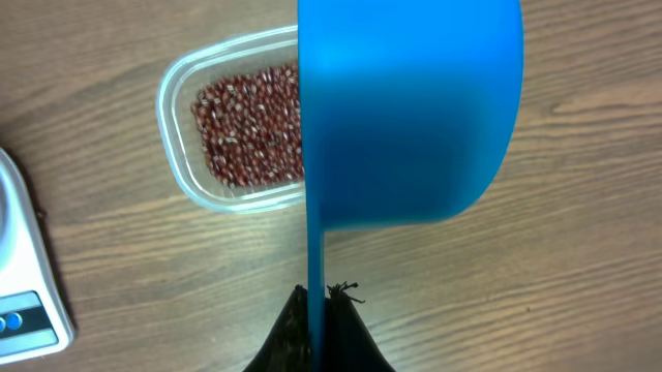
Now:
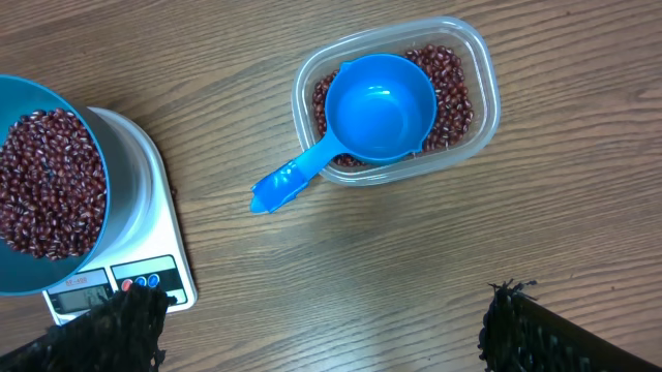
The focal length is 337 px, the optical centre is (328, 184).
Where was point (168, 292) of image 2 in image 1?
[33, 334]
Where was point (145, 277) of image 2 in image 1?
[3, 317]
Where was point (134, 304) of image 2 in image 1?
on the gripper
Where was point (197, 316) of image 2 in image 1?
[76, 357]
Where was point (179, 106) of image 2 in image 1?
[45, 114]
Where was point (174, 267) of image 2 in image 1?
[38, 304]
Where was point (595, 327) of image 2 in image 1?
[510, 349]
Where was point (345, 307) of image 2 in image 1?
[248, 339]
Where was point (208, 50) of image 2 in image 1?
[78, 48]
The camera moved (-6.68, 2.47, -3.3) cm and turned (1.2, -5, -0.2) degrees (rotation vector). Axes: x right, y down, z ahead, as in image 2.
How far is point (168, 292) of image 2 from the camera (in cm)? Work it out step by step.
In image 1: (33, 334)
Lens distortion: small
Without the rotation = (33, 334) rotated by (-1.2, 5, 0.2) degrees = (79, 331)
Parallax in x = 79 - 168 = -89 px
Pixels from centre = 79 - 328 = -249 px
Depth = (focal length * move right - pixels from centre * move ahead) / parallax = (337 * (-6.68) - (-249) * (-3.3)) / (-89) = (-2251.16 - 821.7) / (-89) = -3072.86 / (-89) = 34.5 cm
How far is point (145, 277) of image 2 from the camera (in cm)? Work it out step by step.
In image 1: (3, 317)
Lens distortion: small
Without the rotation = (3, 317) rotated by (-1.2, 5, 0.2) degrees = (53, 314)
Parallax in x = 53 - 145 = -92 px
Pixels from centre = 53 - 328 = -275 px
Depth = (focal length * move right - pixels from centre * move ahead) / parallax = (337 * (-6.68) - (-275) * (-3.3)) / (-92) = (-2251.16 - 907.5) / (-92) = -3158.66 / (-92) = 34.3 cm
